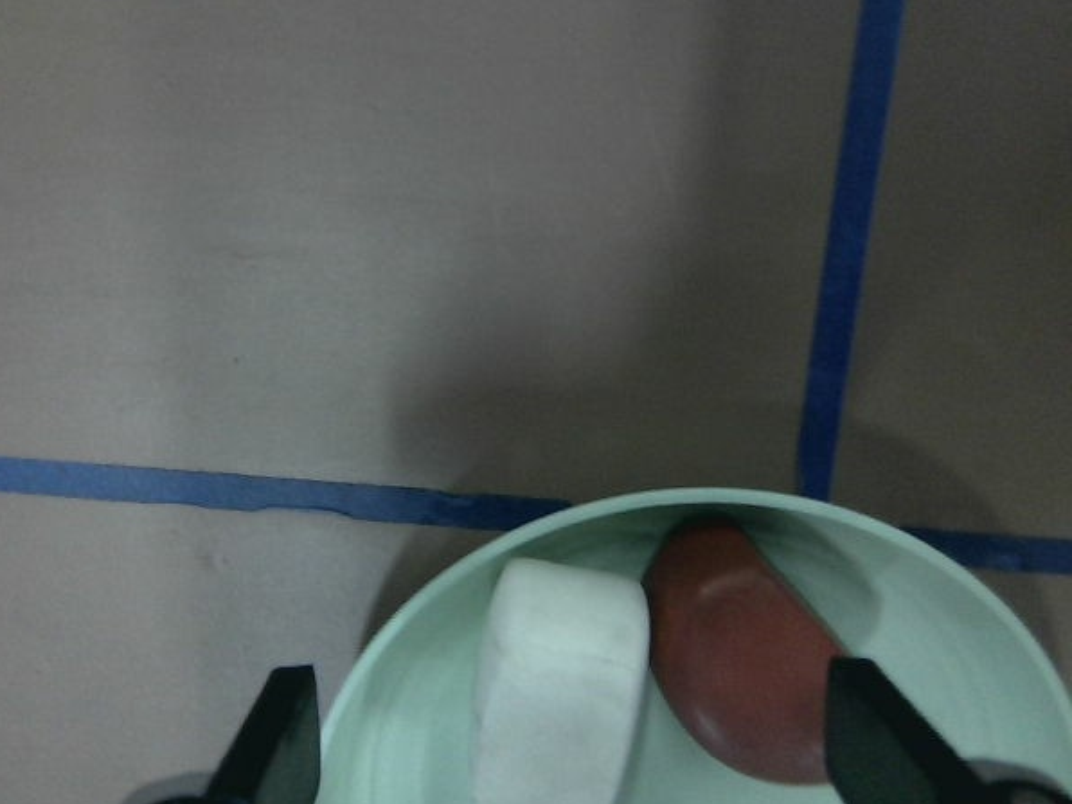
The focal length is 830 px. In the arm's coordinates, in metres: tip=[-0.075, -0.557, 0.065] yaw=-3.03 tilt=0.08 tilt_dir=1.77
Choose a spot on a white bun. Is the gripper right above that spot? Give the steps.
White bun: at (560, 680)
Where the gripper would land: (558, 631)
Offset right in the picture ≈ 0.001 m
Offset up in the picture ≈ -0.010 m
Picture right, in the arm's axes = (cos(yaw), sin(yaw)) = (cos(-3.03), sin(-3.03)) = (-0.994, -0.111)
Picture up, in the arm's axes = (-sin(yaw), cos(yaw)) = (0.111, -0.994)
Move = offset right * picture right + offset up * picture up = 0.001 * (-0.994, -0.111) + (-0.010) * (0.111, -0.994) = (-0.002, 0.010) m
Target = tip + move = (-0.075, -0.557) + (-0.002, 0.010) = (-0.077, -0.547) m
Length of the move = sqrt((-0.002)^2 + 0.010^2) = 0.010 m
Lined up (within 0.02 m)? 0.010 < 0.02, so yes
